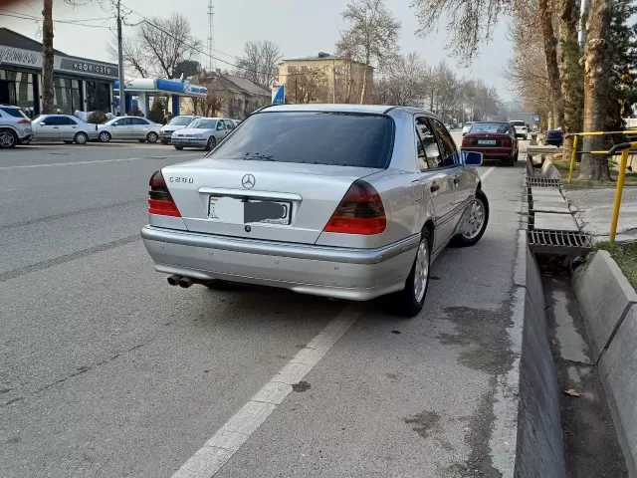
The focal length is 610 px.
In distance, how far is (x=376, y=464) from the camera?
274 cm

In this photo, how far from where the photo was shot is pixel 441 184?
5.34 m

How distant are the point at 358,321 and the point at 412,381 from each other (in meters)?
1.07

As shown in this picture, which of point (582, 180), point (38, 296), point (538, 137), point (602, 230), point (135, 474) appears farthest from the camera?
point (538, 137)

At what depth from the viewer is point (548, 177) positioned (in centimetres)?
1683

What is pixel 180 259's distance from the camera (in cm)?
431

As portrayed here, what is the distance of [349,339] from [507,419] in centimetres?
134

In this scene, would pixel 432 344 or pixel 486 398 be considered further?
pixel 432 344

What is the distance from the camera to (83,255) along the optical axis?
20.9 feet

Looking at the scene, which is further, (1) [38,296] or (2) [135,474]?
(1) [38,296]

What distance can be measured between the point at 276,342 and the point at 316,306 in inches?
32.5

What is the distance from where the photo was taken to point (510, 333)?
445cm

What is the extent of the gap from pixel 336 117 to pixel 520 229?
4567 millimetres

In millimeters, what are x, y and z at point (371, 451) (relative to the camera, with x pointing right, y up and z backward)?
(249, -995, -2844)

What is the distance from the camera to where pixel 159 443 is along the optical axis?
2.86 meters

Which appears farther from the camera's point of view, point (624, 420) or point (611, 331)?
point (611, 331)

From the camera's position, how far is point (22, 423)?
118 inches

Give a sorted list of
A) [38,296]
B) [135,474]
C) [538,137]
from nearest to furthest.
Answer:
[135,474] → [38,296] → [538,137]

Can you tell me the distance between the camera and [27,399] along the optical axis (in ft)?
10.6

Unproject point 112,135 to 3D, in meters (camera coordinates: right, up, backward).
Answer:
(-11.15, 5.59, -32.97)

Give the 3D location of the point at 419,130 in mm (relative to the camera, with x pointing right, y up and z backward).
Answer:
(863, 922, -5188)

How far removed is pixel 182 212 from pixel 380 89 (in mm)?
73723

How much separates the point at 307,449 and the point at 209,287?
267cm
